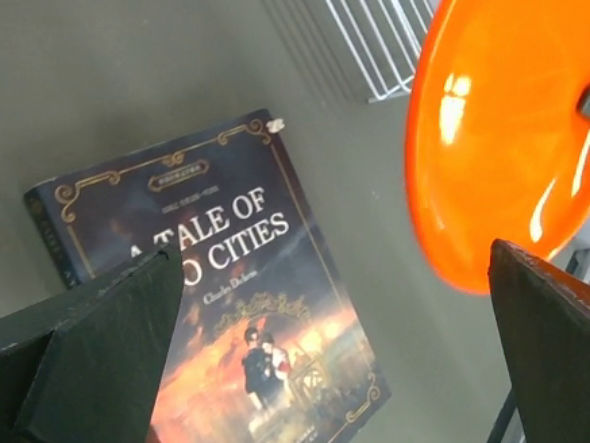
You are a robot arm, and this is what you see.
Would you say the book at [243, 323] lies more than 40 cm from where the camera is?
No.

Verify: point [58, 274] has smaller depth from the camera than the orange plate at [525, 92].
No.

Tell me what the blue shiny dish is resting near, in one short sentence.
The shiny dish is orange, not blue, and it is near a white wire rack.

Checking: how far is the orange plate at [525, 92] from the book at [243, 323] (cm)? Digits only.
19.0

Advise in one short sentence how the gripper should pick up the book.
Grip the book firmly across its closed cover and spine edges so that it doesn't fall open or bend.

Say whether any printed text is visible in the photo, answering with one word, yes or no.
Yes

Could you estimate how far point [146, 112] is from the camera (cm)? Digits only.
31.3

